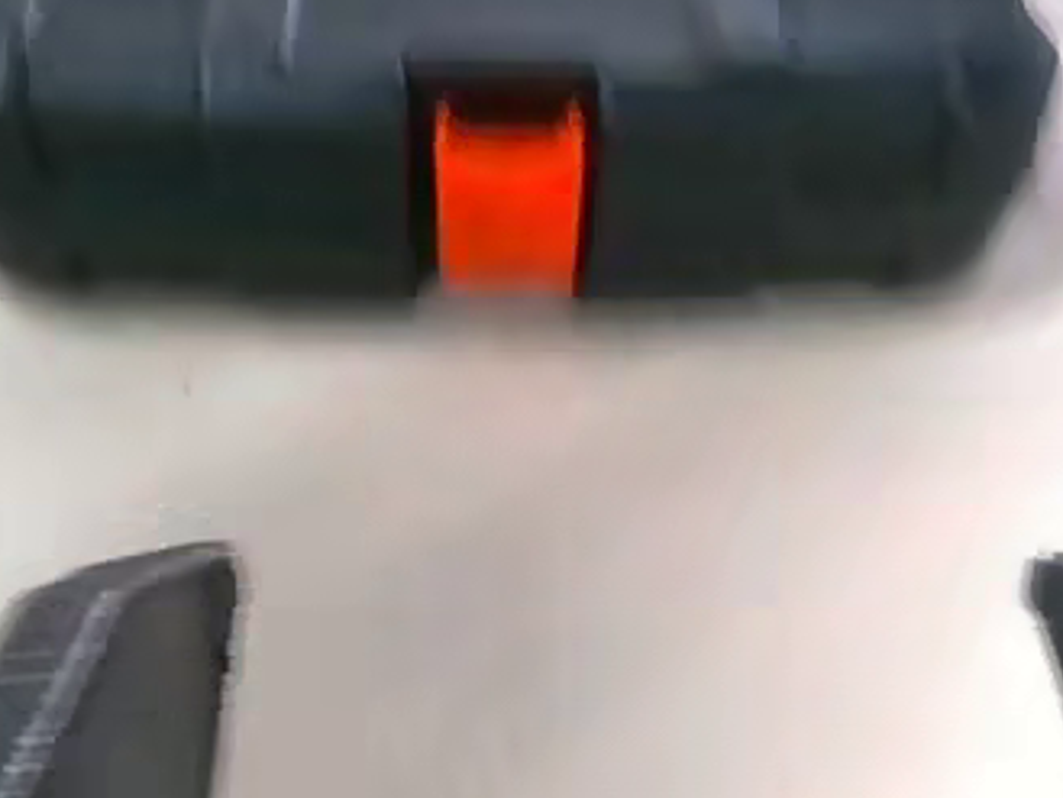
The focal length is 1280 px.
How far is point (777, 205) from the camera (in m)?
0.251
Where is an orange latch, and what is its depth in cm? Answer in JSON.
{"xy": [512, 169], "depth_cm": 23.5}
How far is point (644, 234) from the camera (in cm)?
24.9
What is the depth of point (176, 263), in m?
0.251
